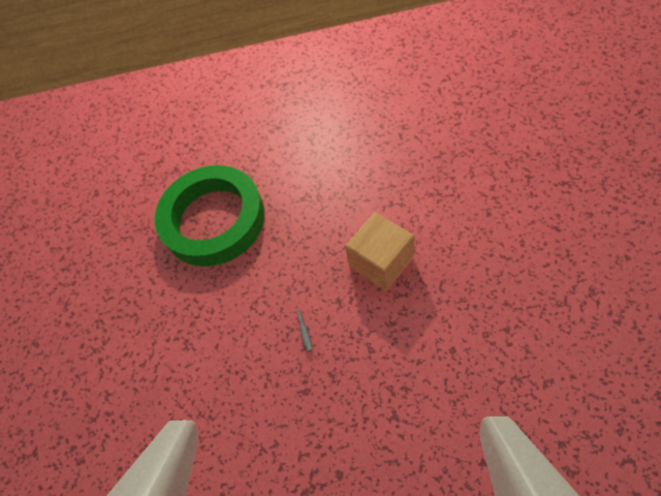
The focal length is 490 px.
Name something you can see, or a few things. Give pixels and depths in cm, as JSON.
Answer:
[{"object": "block", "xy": [380, 251], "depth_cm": 43.7}, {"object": "plug", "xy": [305, 333], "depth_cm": 44.8}]

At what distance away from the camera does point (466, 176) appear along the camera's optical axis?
51.8 cm

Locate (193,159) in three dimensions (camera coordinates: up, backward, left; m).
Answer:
(0.103, -0.576, 0.160)

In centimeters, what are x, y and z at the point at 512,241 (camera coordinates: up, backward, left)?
(0.6, -47.5, -17.6)

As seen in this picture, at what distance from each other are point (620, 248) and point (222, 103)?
469 mm

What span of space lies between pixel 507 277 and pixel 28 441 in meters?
0.457

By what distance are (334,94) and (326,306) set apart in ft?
0.904

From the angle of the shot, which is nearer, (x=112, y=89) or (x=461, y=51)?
(x=461, y=51)

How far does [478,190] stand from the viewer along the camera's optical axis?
0.507 m

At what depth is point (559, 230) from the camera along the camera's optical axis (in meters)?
0.474

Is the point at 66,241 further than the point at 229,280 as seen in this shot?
Yes

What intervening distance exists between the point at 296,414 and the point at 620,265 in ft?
1.053

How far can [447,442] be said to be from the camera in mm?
396

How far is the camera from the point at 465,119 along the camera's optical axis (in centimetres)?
55.5

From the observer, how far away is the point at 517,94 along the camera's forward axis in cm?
56.3

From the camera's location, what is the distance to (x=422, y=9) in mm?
654

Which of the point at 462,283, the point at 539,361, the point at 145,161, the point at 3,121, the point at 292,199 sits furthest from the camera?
the point at 3,121

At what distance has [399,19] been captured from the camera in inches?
25.61
